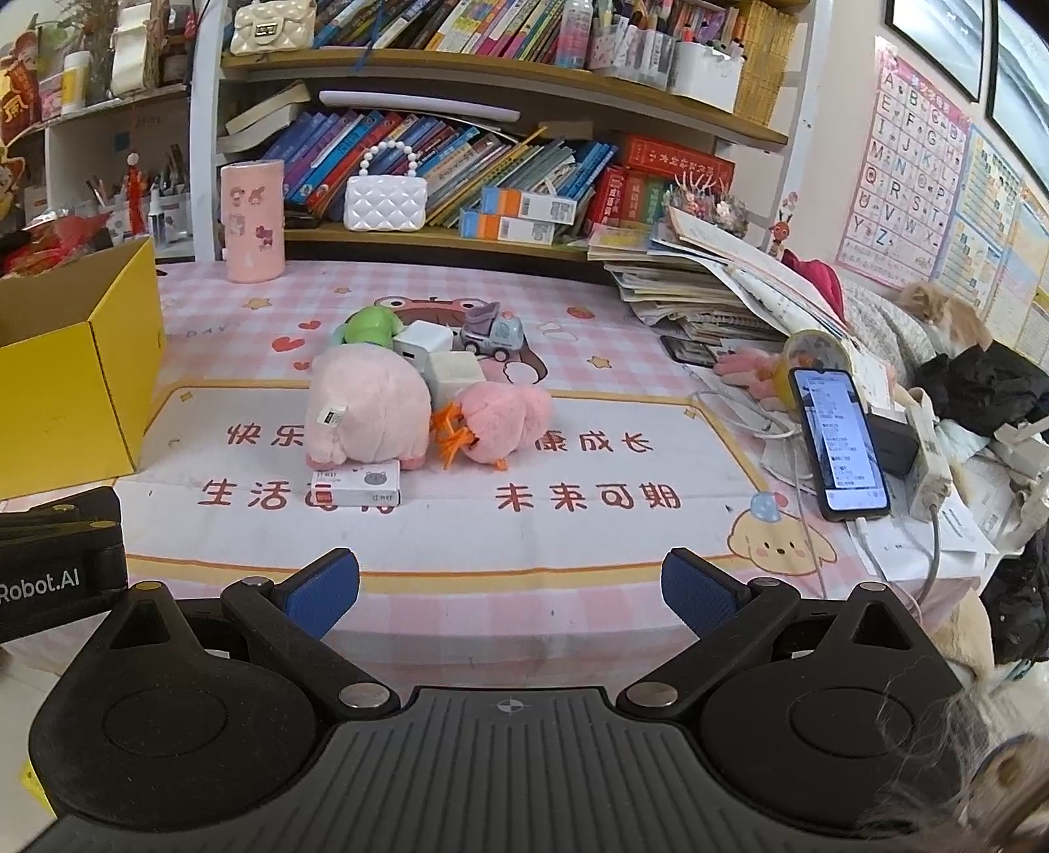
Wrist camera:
If a card slides sideways across the lens and the lit phone is still visible after the toy truck is hidden, which side did the card come from, right or left? -> Left.
Tap the lit phone on its side nearest the toy truck. Does it scoot right or left as the camera sees it? -> Right.
Suppose a half-photo thumbnail must include the small white carton seen at <361, 485>. Which half, left or right, should it show? -> Left.
Would a sleeve tailored to the small white carton seen at <361, 485> be too loose on the lit phone? -> No.
